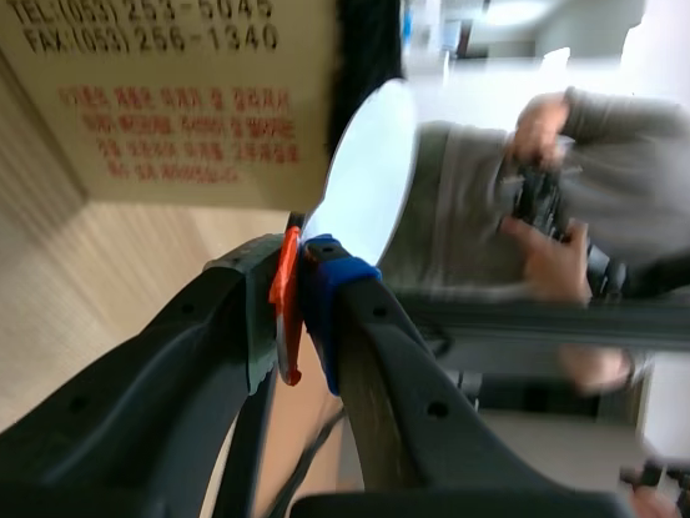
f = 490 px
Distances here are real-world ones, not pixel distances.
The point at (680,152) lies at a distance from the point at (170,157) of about 105 centimetres.
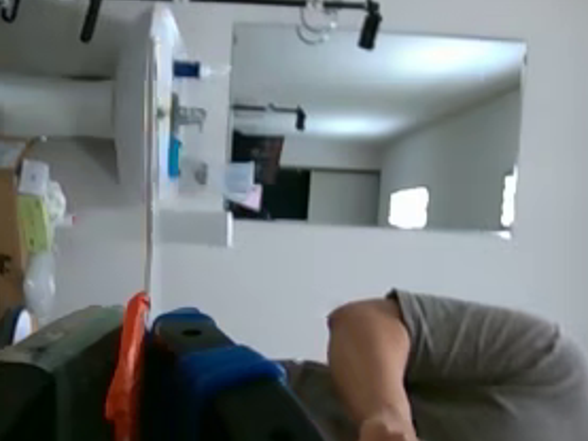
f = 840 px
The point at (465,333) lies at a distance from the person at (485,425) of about 12 centimetres.
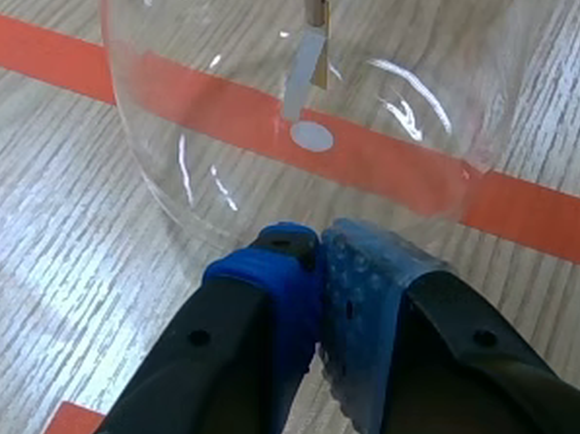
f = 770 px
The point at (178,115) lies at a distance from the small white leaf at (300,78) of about 4 centimetres.
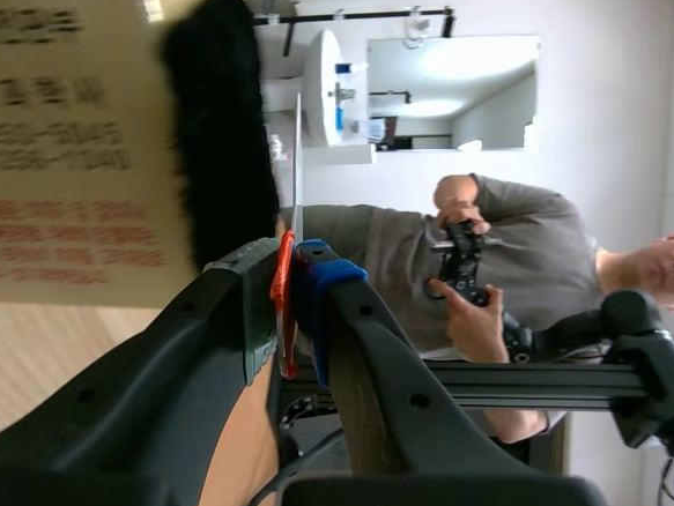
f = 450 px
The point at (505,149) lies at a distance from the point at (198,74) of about 243 centimetres.
